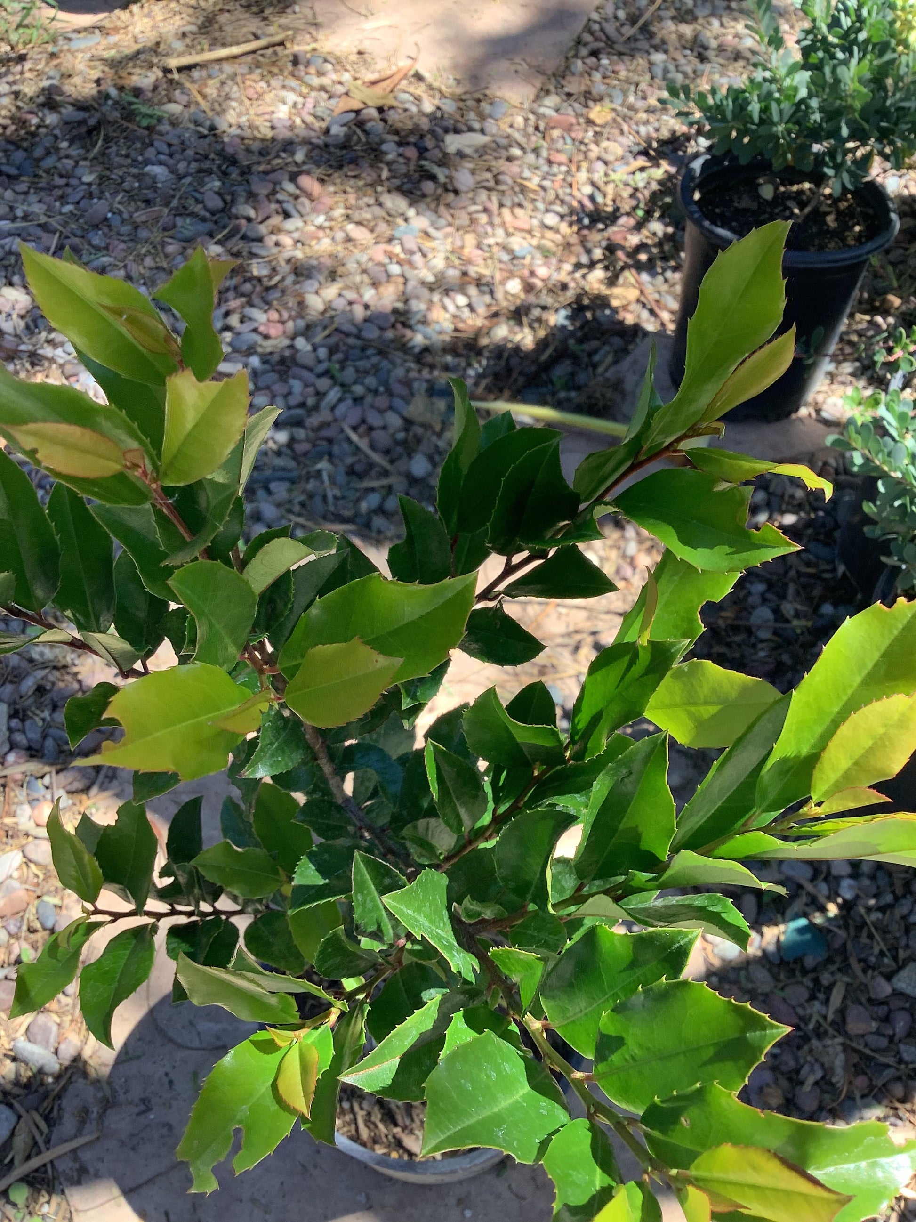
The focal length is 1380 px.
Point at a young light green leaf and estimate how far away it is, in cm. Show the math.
Position in the image: (727, 327)
Opposite edges: (654, 451), (781, 221)
Size in pixels = √((781 − 654)² + (451 − 221)²) = 263 px
True size ≈ 9.1 cm
Depth = focal length × true size / size in pixels = 1380 × 9.1 / 263 = 47.7 cm
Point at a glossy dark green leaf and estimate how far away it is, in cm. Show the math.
Position in the image: (678, 1042)
Opposite edges: (595, 1057), (785, 1028)
Size in pixels = √((785 − 595)² + (1057 − 1028)²) = 192 px
True size ≈ 6.8 cm
Depth = focal length × true size / size in pixels = 1380 × 6.8 / 192 = 48.9 cm
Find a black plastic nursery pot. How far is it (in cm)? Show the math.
Position in the image: (804, 284)
Opposite edges: (716, 159), (821, 376)
Size in pixels = √((821 − 716)² + (376 − 159)²) = 241 px
True size ≈ 18.5 cm
Depth = focal length × true size / size in pixels = 1380 × 18.5 / 241 = 105.9 cm
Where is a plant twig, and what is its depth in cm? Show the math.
Position in the image: (226, 52)
Opposite edges: (163, 66), (292, 36)
Size in pixels = √((292 − 163)² + (66 − 36)²) = 132 px
True size ≈ 12.7 cm
Depth = focal length × true size / size in pixels = 1380 × 12.7 / 132 = 132.8 cm
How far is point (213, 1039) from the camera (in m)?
0.841
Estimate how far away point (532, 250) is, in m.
1.200
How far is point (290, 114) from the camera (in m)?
1.276
